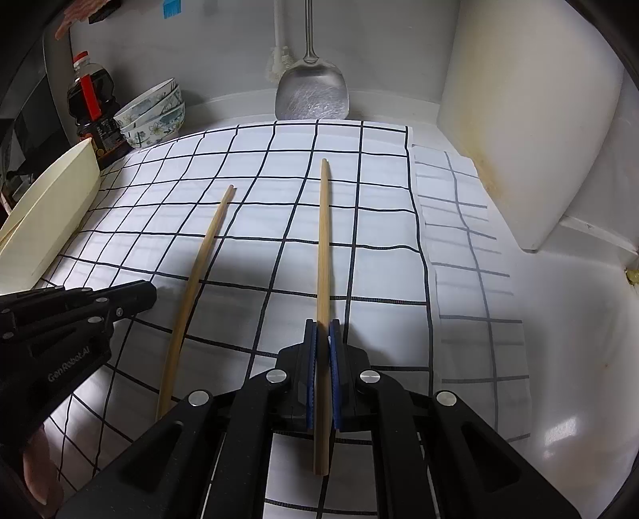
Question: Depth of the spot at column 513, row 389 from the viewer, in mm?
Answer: 100mm

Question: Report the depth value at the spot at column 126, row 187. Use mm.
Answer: 231mm

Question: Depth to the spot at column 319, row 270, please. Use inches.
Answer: 5.8in

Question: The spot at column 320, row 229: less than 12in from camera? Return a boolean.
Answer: true

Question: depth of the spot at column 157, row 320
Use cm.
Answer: 13.2cm

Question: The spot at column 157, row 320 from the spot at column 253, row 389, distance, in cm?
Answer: 10.7cm

